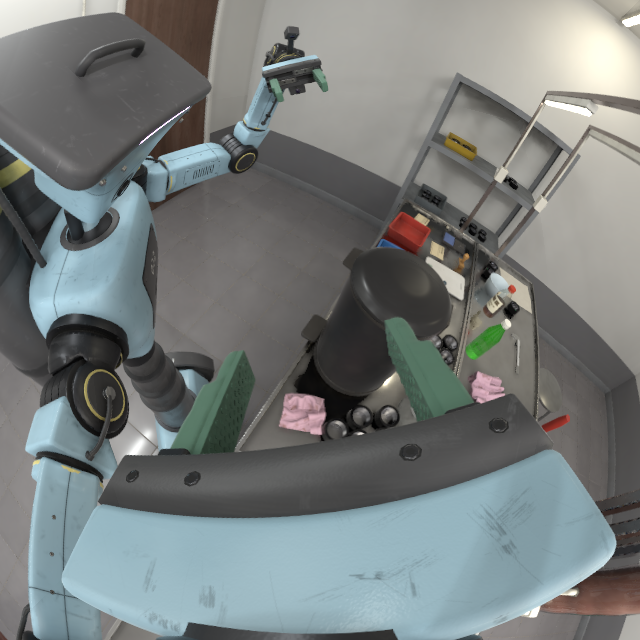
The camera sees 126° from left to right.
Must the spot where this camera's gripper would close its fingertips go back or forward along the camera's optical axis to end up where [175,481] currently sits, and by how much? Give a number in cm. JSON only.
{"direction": "back", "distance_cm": 9.4}

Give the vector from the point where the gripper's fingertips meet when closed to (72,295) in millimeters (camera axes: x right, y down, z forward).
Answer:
(-295, -46, 108)

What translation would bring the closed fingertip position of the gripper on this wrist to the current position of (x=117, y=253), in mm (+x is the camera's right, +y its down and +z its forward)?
(-261, -103, 156)

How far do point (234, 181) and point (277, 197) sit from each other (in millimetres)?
496

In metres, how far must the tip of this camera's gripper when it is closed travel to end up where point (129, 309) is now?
0.305

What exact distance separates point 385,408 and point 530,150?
2.129m

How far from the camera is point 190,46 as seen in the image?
1278 millimetres

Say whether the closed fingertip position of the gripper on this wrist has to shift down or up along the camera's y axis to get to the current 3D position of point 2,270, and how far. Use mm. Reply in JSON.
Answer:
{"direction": "up", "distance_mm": 76}

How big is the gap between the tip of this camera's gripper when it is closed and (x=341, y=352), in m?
0.559

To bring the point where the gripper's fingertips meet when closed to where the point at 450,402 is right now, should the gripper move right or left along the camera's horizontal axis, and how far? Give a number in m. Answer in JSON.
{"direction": "right", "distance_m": 0.041}

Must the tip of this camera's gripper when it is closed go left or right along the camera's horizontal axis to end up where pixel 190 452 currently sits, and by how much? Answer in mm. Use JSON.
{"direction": "left", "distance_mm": 41}

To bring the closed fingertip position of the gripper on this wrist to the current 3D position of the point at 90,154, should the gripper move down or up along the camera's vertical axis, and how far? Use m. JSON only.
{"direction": "up", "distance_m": 0.130}

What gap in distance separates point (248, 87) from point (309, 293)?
2127 millimetres

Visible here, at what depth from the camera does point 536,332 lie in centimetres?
124.2

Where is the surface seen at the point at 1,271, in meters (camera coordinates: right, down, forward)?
(-0.384, -0.058, 0.195)

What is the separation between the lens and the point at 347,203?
103.04 inches

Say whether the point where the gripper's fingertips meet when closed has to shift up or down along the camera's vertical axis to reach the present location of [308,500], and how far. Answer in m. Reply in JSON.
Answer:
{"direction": "down", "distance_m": 0.018}

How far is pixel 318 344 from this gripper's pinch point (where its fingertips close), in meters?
0.698

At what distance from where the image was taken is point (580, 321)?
208.9 cm

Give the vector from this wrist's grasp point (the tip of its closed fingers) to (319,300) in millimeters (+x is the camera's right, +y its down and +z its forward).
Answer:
(-2, -150, 1841)
